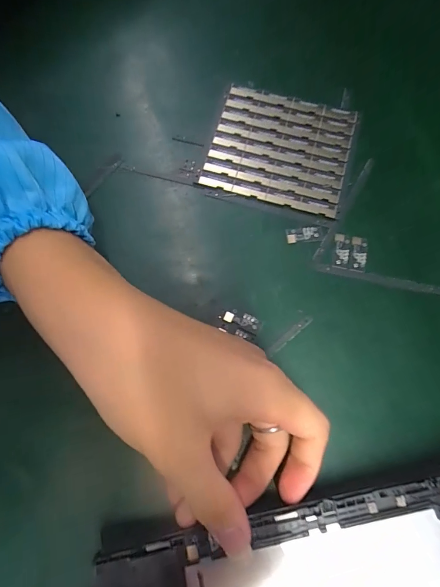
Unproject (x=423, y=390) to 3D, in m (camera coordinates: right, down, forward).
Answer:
(0.129, 0.062, 0.215)

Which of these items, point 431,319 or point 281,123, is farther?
point 281,123

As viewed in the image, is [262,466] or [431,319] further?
[431,319]

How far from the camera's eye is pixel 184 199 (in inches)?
9.85

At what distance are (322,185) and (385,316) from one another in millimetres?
104

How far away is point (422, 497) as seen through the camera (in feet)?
0.584

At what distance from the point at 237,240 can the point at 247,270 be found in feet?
0.077

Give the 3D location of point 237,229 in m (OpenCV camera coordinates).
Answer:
(0.013, -0.046, 0.245)

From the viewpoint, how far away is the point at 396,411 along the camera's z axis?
0.212 m

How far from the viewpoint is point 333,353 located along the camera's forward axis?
22.3cm

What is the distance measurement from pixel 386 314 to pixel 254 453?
12.6cm

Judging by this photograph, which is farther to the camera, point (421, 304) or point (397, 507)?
point (421, 304)

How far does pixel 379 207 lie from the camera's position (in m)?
0.250

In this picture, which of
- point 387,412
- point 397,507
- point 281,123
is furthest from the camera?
point 281,123

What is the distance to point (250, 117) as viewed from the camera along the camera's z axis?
10.49 inches

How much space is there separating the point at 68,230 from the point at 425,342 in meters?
0.229

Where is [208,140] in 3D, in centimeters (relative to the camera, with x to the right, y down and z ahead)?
(-0.9, -11.6, 25.7)

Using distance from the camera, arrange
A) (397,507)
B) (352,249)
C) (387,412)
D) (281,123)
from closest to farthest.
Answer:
(397,507), (387,412), (352,249), (281,123)

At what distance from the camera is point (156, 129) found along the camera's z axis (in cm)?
26.5

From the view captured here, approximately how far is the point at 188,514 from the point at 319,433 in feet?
0.279

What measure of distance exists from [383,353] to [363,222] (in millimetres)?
94

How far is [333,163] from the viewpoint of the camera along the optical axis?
256mm

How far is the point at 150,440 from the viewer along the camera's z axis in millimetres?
148
